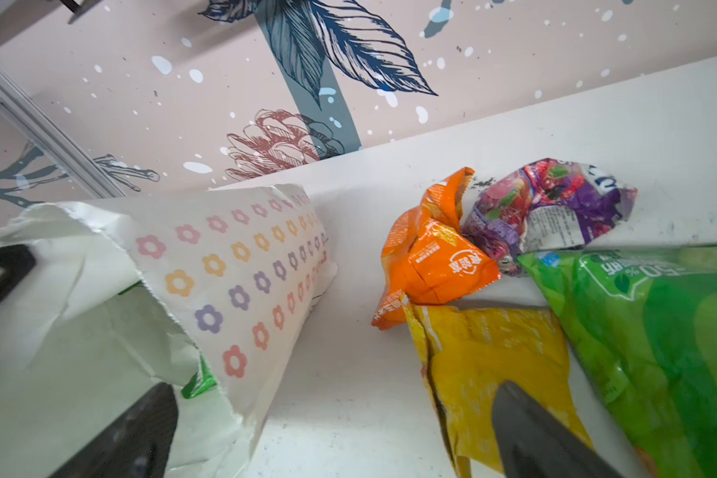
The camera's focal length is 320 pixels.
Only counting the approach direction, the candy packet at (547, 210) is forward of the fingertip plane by 164 millimetres.
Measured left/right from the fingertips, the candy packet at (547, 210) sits 165 millimetres to the right.
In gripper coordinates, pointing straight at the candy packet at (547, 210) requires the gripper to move down.
